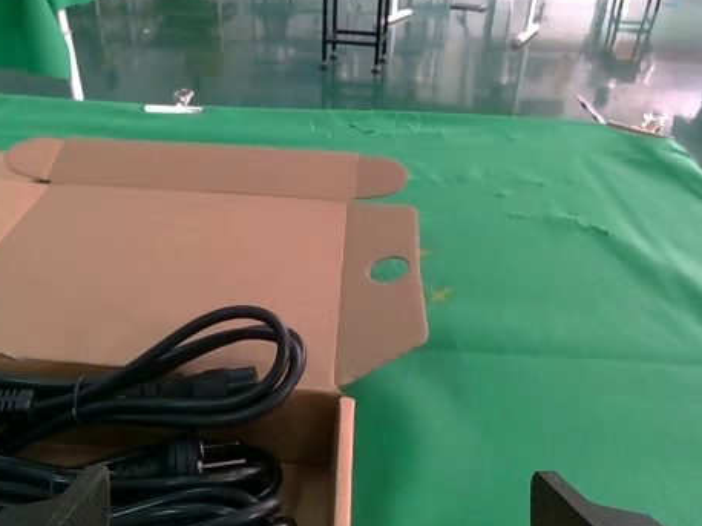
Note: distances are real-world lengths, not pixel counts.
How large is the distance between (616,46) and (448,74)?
3.579ft

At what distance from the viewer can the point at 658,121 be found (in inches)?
93.74

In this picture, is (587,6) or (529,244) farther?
(587,6)

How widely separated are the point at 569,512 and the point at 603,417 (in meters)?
0.24

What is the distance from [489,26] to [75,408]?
3713 millimetres

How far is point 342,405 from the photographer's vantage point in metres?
0.28

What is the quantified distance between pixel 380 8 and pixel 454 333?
245.9cm

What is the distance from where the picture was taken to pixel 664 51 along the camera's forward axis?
3.23 metres

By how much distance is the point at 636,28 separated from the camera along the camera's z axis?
3.59m

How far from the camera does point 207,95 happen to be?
265.7cm

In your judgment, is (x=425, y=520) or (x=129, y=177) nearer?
(x=425, y=520)

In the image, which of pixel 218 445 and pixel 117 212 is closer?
pixel 218 445

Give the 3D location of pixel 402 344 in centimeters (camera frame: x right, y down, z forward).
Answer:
(2.6, 4.2, 31.9)

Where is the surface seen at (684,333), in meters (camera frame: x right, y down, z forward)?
(0.217, 0.046, 0.411)

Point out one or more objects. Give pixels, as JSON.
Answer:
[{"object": "cords", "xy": [147, 410]}]

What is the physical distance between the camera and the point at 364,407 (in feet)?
1.14

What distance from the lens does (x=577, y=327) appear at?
0.41 metres

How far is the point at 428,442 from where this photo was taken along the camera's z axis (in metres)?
0.33
